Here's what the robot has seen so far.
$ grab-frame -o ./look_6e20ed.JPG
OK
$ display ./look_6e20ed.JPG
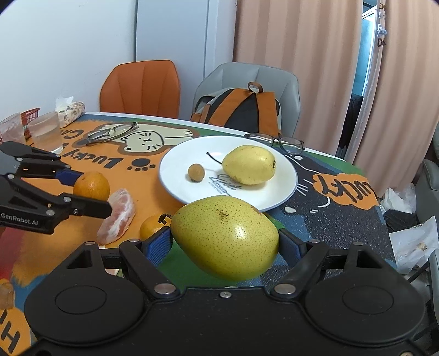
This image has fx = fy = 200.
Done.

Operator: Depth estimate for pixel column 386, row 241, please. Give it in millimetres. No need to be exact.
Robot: 236
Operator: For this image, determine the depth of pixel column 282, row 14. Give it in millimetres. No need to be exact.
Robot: 1032
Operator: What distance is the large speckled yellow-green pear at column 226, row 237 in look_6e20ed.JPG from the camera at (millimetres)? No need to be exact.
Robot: 110
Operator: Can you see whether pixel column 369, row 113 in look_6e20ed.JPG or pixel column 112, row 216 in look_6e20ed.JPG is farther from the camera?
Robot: pixel column 369, row 113 in look_6e20ed.JPG
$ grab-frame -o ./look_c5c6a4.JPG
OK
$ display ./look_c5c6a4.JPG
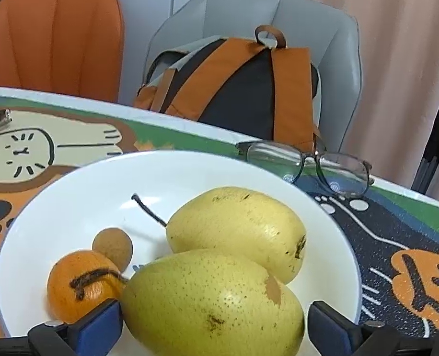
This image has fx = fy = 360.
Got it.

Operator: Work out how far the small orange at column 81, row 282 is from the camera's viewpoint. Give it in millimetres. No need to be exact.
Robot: 155
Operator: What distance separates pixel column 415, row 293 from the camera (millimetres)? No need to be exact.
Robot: 228
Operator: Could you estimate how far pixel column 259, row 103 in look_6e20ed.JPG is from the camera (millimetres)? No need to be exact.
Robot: 722
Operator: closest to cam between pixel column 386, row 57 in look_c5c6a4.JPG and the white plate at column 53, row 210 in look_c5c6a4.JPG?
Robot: white plate at column 53, row 210 in look_c5c6a4.JPG
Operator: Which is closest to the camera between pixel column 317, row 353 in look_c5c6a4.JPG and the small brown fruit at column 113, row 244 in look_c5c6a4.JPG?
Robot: pixel column 317, row 353 in look_c5c6a4.JPG
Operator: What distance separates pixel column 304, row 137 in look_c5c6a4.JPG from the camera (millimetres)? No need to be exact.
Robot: 587
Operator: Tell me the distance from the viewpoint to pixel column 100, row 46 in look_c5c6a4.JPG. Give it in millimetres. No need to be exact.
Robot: 903
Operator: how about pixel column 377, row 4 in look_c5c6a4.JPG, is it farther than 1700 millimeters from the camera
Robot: no
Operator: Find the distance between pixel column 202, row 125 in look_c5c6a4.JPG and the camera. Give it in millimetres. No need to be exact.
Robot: 419
